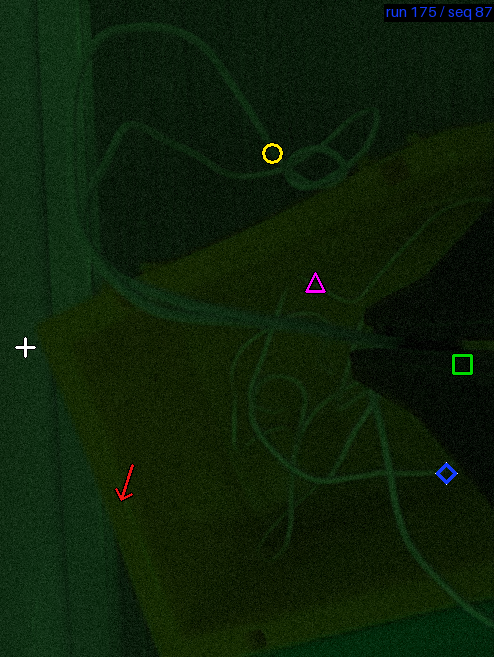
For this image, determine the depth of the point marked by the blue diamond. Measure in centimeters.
26.8 cm
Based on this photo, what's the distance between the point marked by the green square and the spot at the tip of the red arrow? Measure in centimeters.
16.9 cm
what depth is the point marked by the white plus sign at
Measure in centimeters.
33.4 cm
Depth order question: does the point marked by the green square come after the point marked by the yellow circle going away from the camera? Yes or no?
no
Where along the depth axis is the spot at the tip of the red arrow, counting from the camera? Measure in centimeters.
23.8 cm
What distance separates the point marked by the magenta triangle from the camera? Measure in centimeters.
27.8 cm
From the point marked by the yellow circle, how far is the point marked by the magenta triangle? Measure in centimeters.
5.2 cm
